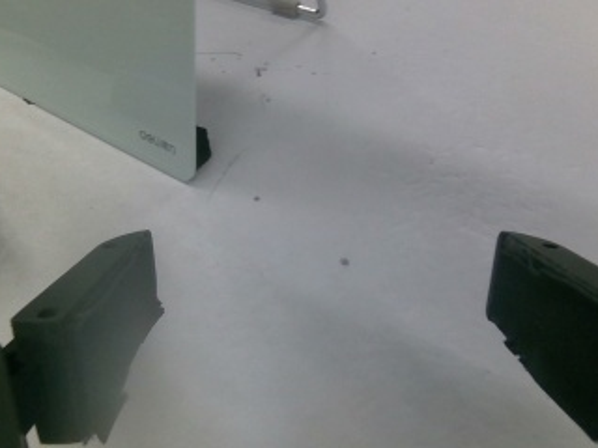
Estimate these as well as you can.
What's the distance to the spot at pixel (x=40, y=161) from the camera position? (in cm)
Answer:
19.3
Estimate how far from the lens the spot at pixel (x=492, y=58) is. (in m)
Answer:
0.218
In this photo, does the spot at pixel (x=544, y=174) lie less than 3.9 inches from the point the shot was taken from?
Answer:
No.
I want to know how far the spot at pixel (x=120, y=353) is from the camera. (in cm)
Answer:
7.6
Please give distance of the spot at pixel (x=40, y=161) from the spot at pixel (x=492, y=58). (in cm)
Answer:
23.8
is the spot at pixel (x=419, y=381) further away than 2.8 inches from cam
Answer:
Yes.
